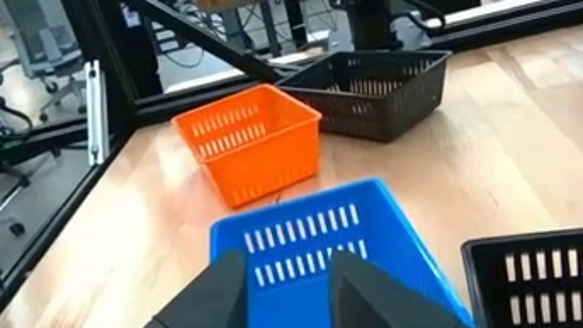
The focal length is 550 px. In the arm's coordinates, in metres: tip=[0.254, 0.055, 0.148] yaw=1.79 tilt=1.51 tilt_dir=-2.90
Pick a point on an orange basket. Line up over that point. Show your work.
Orange basket: at (260, 147)
Spot straight below the gripper: below the image
Gap right in the image ≈ -0.024 m
Gap up in the image ≈ 0.358 m
Image right, in the arm's axes = (cos(yaw), sin(yaw)) = (cos(1.79), sin(1.79)) = (-0.217, 0.976)
Image up, in the arm's axes = (-sin(yaw), cos(yaw)) = (-0.976, -0.217)
Move = gap right × image right + gap up × image up = -0.024 × (-0.217, 0.976) + 0.358 × (-0.976, -0.217) = (-0.344, -0.101) m
Target = tip + move = (0.254, 0.055) + (-0.344, -0.101) = (-0.090, -0.046) m
Distance to move = √((-0.344)² + (-0.101)²) = 0.359 m
Lined up to begin with (within 0.02 m)? 0.359 ≥ 0.02, so no
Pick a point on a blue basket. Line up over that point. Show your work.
Blue basket: at (347, 218)
Spot straight below the gripper: below the image
Gap right in the image ≈ 0.026 m
Gap up in the image ≈ 0.225 m
Image right, in the arm's axes = (cos(yaw), sin(yaw)) = (cos(1.79), sin(1.79)) = (-0.217, 0.976)
Image up, in the arm's axes = (-sin(yaw), cos(yaw)) = (-0.976, -0.217)
Move = gap right × image right + gap up × image up = 0.026 × (-0.217, 0.976) + 0.225 × (-0.976, -0.217) = (-0.225, -0.023) m
Target = tip + move = (0.254, 0.055) + (-0.225, -0.023) = (0.029, 0.032) m
Distance to move = √((-0.225)² + (-0.023)²) = 0.226 m
Lined up to begin with (within 0.02 m)? 0.226 ≥ 0.02, so no
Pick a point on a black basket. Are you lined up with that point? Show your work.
Black basket: at (366, 104)
Spot straight below the gripper: below the image
Gap right in the image ≈ 0.080 m
Gap up in the image ≈ 0.413 m
Image right, in the arm's axes = (cos(yaw), sin(yaw)) = (cos(1.79), sin(1.79)) = (-0.217, 0.976)
Image up, in the arm's axes = (-sin(yaw), cos(yaw)) = (-0.976, -0.217)
Move = gap right × image right + gap up × image up = 0.080 × (-0.217, 0.976) + 0.413 × (-0.976, -0.217) = (-0.420, -0.012) m
Target = tip + move = (0.254, 0.055) + (-0.420, -0.012) = (-0.166, 0.043) m
Distance to move = √((-0.420)² + (-0.012)²) = 0.420 m
Lined up (within 0.02 m)? 0.420 ≥ 0.02, so no
